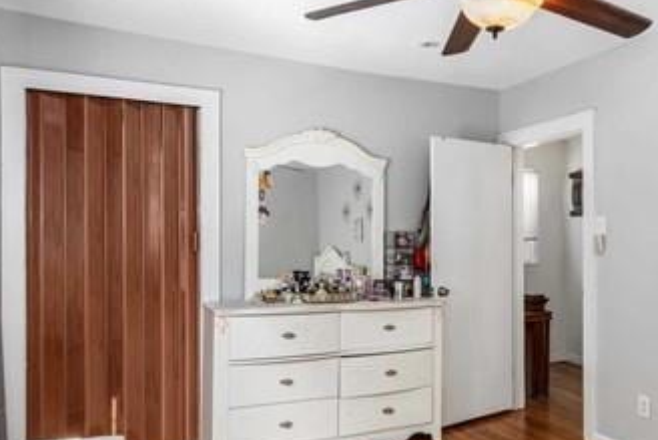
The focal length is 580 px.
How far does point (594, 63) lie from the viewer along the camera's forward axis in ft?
11.3

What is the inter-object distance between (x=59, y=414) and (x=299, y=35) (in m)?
2.50

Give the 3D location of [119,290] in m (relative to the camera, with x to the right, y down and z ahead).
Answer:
(-1.17, 0.41, 3.50)

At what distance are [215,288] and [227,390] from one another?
0.68 metres

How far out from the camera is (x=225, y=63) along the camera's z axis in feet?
12.1

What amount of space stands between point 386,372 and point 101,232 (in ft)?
5.98

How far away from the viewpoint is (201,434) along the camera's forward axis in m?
3.46

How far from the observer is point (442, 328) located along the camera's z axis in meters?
3.68

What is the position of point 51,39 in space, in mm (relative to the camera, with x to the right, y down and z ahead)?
(-1454, -959, 3367)

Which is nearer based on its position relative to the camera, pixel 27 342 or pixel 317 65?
pixel 27 342

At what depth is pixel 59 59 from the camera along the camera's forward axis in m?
3.37

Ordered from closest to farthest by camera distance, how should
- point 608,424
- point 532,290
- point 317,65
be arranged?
point 608,424, point 317,65, point 532,290

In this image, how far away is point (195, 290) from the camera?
3.61m

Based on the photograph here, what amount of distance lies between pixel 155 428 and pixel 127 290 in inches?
32.8

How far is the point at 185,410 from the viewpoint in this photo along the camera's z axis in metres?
3.58

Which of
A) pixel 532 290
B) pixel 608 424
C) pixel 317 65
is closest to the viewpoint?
pixel 608 424

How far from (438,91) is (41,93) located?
8.23 feet

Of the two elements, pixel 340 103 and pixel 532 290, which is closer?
pixel 340 103

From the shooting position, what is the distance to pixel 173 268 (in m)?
3.59

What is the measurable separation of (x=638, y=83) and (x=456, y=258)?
1574mm

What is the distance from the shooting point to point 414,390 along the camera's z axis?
352 cm

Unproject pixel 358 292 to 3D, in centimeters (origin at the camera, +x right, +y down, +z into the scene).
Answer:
(21, 48, 377)

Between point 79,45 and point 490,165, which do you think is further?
point 490,165
